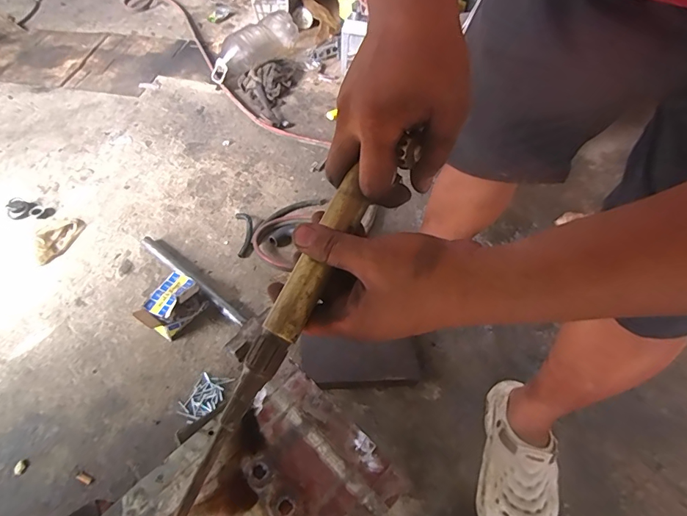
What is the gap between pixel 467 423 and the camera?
90.7 centimetres

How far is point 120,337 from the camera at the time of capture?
3.170 feet

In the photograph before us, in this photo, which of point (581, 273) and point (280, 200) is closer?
point (581, 273)

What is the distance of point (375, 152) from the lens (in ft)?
0.962

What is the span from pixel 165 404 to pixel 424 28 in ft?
2.923

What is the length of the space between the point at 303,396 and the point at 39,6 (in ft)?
8.318

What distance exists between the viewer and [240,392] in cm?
28.7

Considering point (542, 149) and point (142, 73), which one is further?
point (142, 73)

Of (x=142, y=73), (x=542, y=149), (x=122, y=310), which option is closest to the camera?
(x=542, y=149)

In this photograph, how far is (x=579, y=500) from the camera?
2.697 ft

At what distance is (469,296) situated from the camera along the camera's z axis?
25.9 centimetres

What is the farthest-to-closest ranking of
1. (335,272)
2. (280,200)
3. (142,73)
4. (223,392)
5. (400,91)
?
(142,73)
(280,200)
(223,392)
(335,272)
(400,91)

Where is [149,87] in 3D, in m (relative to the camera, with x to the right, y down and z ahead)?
(-0.776, -0.681, 1.569)

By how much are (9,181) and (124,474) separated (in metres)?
1.014

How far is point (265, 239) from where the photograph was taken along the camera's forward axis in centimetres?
115.1

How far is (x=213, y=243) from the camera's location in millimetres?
1152

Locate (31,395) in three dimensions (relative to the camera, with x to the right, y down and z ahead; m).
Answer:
(-0.709, 0.311, 0.870)

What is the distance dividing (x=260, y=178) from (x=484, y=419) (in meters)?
0.917

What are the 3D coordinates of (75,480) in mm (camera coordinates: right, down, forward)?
(-543, 450, 785)

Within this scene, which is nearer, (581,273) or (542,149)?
(581,273)

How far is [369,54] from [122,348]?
93.0 centimetres

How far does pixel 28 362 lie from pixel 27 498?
0.978 feet

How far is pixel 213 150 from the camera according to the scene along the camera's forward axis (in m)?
1.375
